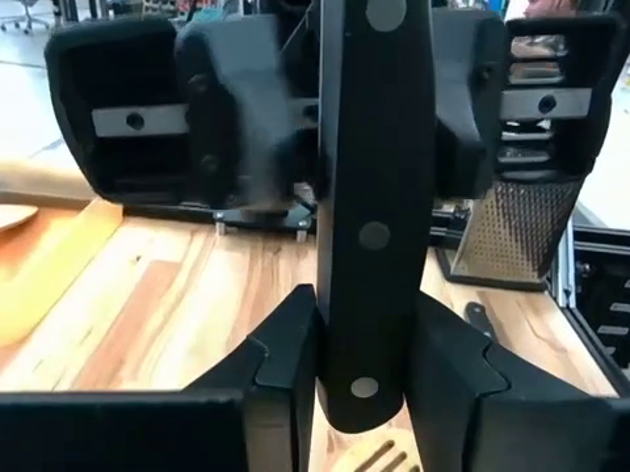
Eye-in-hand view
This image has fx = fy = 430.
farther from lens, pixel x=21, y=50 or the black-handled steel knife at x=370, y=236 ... pixel x=21, y=50
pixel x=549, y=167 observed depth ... 6 inches
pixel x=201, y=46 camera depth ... 5 inches
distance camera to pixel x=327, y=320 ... 3 inches
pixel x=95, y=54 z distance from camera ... 5 inches
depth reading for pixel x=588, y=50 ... 6 inches
